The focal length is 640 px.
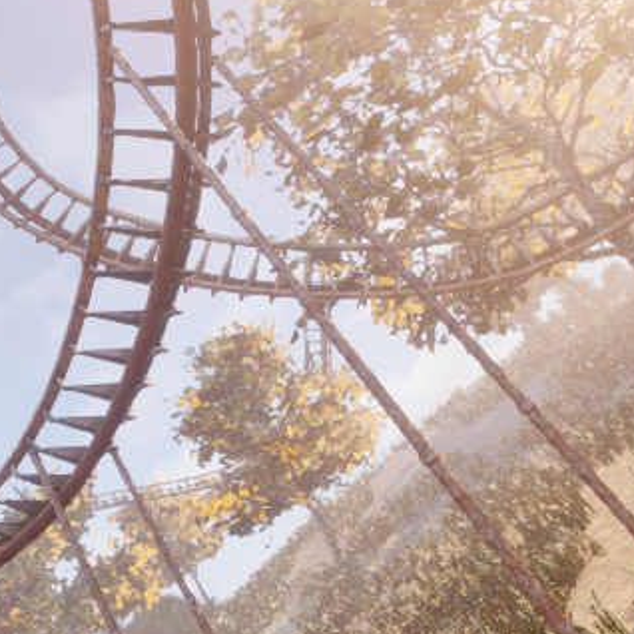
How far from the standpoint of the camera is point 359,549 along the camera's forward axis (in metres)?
43.4

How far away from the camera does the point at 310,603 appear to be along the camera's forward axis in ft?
142

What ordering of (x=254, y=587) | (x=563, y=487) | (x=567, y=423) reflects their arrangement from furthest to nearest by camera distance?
(x=254, y=587) > (x=567, y=423) > (x=563, y=487)

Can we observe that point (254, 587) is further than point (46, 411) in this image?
Yes

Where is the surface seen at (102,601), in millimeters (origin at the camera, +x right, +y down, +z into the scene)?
(-3995, 5259, 11220)

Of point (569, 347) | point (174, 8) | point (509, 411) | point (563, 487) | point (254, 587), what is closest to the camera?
point (174, 8)

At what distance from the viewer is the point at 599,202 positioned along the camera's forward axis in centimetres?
1813

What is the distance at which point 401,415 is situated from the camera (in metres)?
7.41

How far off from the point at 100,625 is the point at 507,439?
3395cm

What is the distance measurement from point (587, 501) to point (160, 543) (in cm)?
1657

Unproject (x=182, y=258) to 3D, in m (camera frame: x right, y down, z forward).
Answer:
(-2.83, -1.20, 12.84)

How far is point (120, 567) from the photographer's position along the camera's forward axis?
4565 cm

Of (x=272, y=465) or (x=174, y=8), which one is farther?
(x=272, y=465)

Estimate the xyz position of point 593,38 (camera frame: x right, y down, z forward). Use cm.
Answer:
(696, -724, 1819)

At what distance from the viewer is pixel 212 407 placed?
33909 mm

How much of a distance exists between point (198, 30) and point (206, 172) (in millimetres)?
3381

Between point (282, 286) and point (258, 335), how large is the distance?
15.3 meters

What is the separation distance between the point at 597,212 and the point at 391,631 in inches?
701

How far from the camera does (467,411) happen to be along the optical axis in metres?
62.3

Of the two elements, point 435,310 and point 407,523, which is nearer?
point 435,310

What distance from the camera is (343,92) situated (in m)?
14.7

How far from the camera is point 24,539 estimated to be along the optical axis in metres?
13.2

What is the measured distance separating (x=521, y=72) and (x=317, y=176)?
779 centimetres
